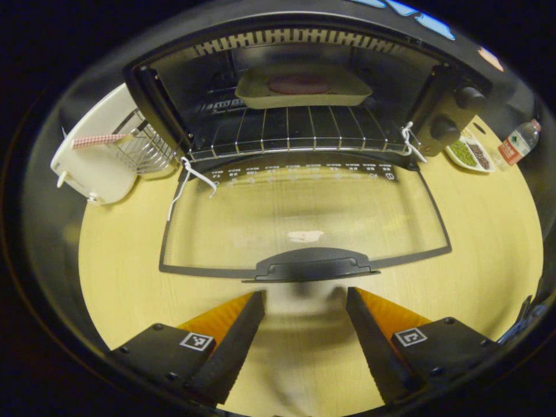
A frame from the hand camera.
Which of these is closer to the viewer: the spot at <423, 99> or the spot at <423, 230>?
a: the spot at <423, 99> b: the spot at <423, 230>
a: the spot at <423, 99>

Of the food tray seen at <302, 87> and the spot at <384, 328>, which one is farther from the camera?
a: the food tray seen at <302, 87> b: the spot at <384, 328>
a: the food tray seen at <302, 87>

How far is the oven door handle seen at <310, 267> from where the picture was taken?
a: 15.8 centimetres b: 10.8 centimetres
a: 15.8 centimetres

